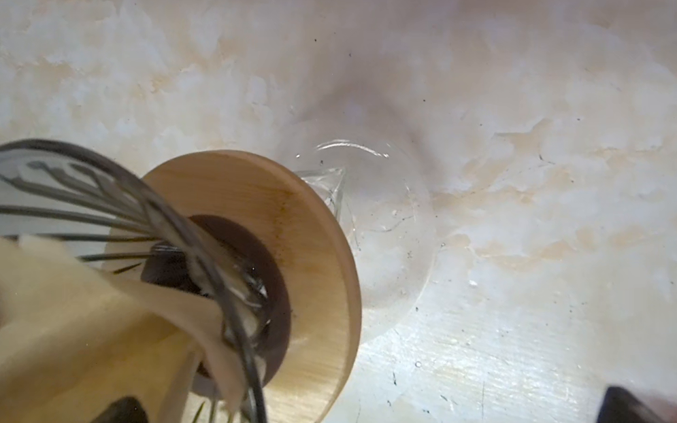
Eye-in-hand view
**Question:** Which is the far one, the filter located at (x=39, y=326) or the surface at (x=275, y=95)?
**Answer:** The surface at (x=275, y=95) is further.

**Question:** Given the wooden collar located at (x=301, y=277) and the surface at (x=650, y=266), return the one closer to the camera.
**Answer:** Should be the wooden collar located at (x=301, y=277).

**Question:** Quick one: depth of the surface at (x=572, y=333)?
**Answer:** Somewhere near 23.7 cm.

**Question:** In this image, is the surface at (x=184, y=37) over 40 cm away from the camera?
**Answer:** no

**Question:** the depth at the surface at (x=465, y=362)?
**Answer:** About 26.1 cm.

